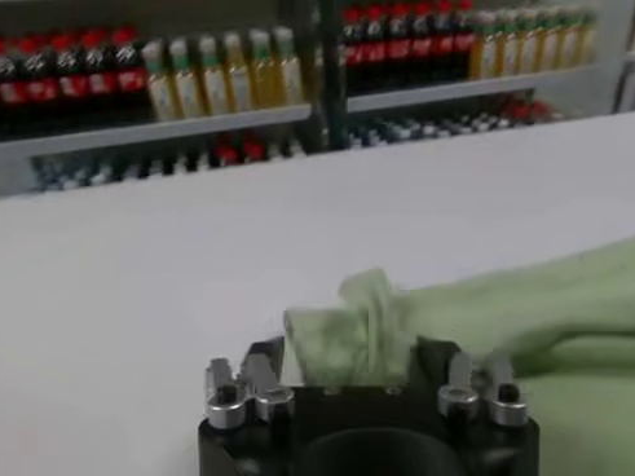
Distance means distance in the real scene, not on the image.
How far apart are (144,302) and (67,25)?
4.380 ft

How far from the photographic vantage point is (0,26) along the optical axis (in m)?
1.279

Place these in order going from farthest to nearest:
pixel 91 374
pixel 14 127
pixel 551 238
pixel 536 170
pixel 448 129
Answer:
pixel 448 129
pixel 14 127
pixel 536 170
pixel 551 238
pixel 91 374

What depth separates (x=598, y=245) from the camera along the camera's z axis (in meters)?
0.344

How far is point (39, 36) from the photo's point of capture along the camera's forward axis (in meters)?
1.158

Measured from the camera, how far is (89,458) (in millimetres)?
217

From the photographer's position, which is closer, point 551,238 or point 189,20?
point 551,238

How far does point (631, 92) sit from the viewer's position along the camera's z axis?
124.1 cm

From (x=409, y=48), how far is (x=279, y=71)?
0.388 metres

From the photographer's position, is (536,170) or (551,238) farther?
(536,170)

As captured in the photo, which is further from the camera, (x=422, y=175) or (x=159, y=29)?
(x=159, y=29)

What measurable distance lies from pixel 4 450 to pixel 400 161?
1.558 feet

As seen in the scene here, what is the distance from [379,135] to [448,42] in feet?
1.146

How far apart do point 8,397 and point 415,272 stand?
28.4cm

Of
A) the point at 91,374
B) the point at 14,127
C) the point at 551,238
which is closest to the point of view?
the point at 91,374

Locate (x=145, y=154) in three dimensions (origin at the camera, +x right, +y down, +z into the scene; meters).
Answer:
(-0.560, -0.271, 1.404)

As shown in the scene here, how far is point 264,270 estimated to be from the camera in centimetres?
35.4

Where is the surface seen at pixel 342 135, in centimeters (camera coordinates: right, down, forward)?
(7.0, -29.1, 121.4)

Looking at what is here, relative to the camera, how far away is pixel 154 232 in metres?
0.427

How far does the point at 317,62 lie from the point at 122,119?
551mm

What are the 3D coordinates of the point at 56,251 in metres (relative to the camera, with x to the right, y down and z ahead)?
(-0.247, 0.013, 0.407)

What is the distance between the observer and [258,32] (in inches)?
46.88

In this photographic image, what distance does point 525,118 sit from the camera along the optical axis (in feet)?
4.638
